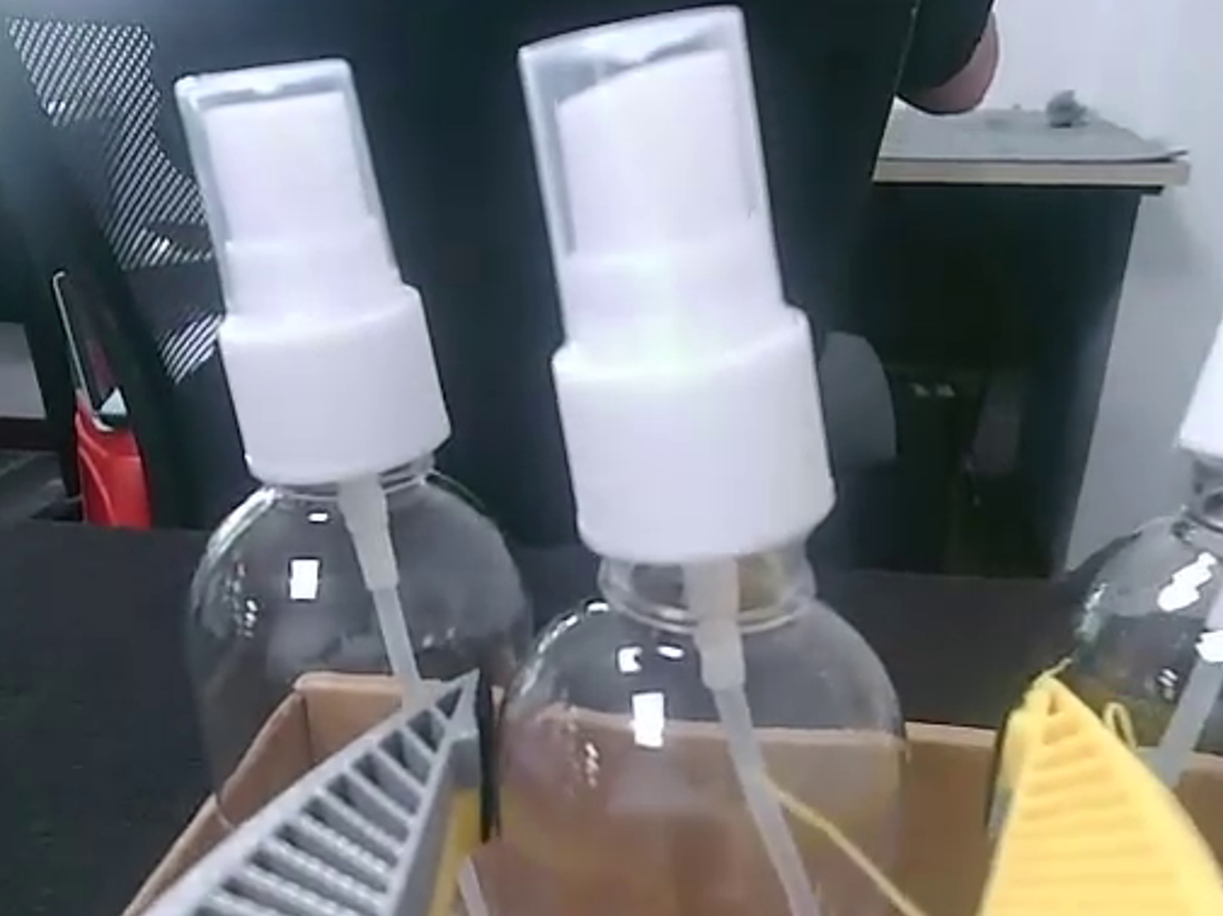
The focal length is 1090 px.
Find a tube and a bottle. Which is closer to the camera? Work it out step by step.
Tube: pixel (713, 582), depth ≈ 11.6 cm
Bottle: pixel (352, 565), depth ≈ 14.4 cm
Compare the depths: 11.6 < 14.4
Closer to the camera: tube
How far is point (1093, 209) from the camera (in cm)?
141.7
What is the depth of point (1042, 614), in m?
0.375
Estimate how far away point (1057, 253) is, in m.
1.451
